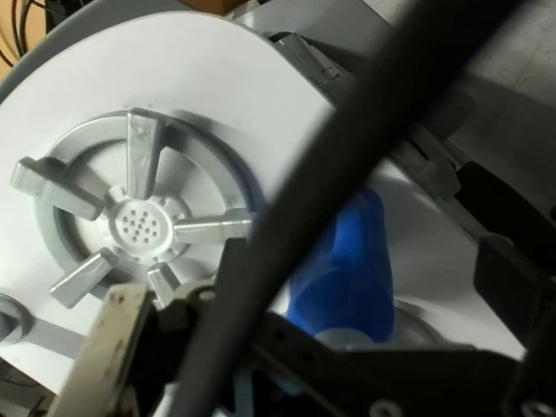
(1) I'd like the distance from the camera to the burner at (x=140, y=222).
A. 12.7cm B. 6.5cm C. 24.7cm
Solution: C.
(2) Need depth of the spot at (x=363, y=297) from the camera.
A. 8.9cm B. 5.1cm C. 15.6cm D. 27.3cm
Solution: C.
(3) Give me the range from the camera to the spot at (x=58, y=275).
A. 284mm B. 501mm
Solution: A.
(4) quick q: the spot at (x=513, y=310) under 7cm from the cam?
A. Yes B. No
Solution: B.
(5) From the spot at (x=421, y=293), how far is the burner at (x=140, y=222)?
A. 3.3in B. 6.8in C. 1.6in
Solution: B.
